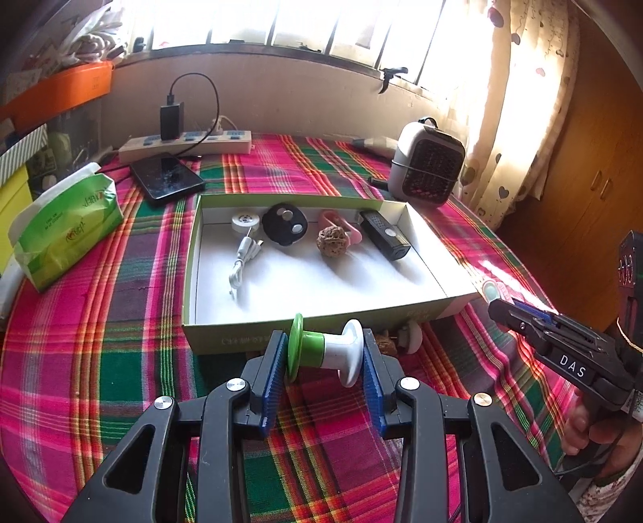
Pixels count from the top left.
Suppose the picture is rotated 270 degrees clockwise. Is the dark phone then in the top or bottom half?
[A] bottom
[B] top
[A]
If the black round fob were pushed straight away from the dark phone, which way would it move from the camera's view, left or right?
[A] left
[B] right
[B]
